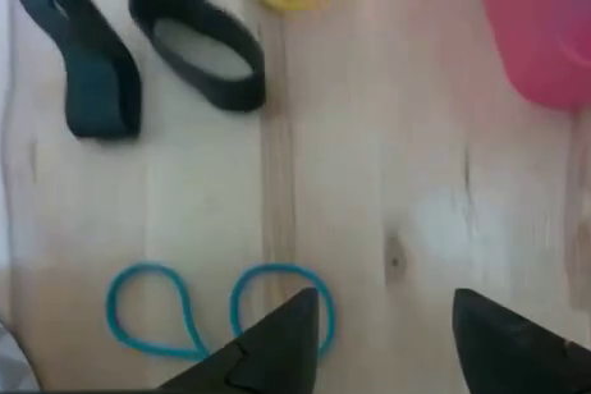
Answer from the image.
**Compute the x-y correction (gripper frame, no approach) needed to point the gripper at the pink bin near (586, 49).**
48 millimeters to the right, 64 millimeters up

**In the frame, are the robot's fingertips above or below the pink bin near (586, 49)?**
below

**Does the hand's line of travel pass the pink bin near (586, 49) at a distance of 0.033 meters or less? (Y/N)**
N

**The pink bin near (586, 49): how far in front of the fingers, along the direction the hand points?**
15 millimeters

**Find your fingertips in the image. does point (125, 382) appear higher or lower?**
lower

